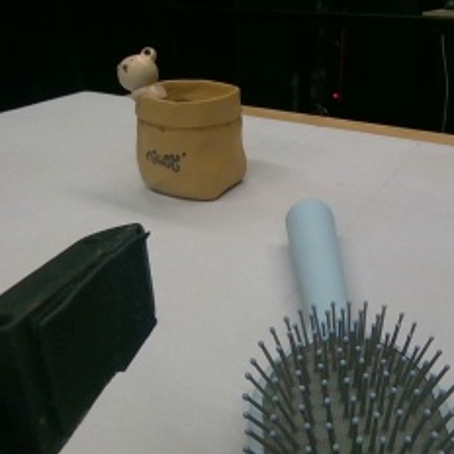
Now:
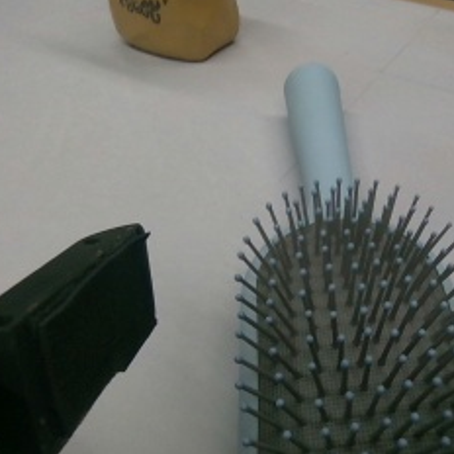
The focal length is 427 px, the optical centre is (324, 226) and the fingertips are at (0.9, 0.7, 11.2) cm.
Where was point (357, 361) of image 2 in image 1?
out of view
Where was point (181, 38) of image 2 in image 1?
[196, 182]
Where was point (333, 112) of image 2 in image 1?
[329, 241]
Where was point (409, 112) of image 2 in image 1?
[398, 235]
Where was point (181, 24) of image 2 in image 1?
[196, 171]
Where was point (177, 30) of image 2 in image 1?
[193, 176]
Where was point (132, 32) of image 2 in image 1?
[155, 179]
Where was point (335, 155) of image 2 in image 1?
[332, 280]
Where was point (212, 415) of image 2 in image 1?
out of view
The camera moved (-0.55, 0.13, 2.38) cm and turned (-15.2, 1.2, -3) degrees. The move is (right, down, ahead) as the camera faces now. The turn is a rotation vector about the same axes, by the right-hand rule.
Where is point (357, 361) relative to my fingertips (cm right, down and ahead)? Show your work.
Same point in image 1: out of view, so can't triangulate
Depth ≈ 9.4 cm
Right of the camera = (x - centre x) * depth / focal length = (357 - 324) * 9.4 / 427 = 0.7 cm
Down from the camera = (y - centre y) * depth / focal length = (361 - 226) * 9.4 / 427 = 3.0 cm
From the fingertips = (right, down, depth) - fingertips = (0.7, 3.0, 9.4) - (0.9, 0.7, 11.2) = (-0.2, 2.3, -1.8) cm
Between the fingers? maybe
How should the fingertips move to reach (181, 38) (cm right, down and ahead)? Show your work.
Same point in image 1: (196, 182)
Lens distortion: small, but the point shifts too little to triangulate reliably
Depth ≈ 27.0 cm
Right of the camera = (x - centre x) * depth / focal length = (181 - 324) * 27.0 / 427 = -9.0 cm
Down from the camera = (y - centre y) * depth / focal length = (38 - 226) * 27.0 / 427 = -11.9 cm
From the fingertips = (right, down, depth) - fingertips = (-9.0, -11.9, 27.0) - (0.9, 0.7, 11.2) = (-9.9, -12.6, 15.8) cm
Between the fingers? no
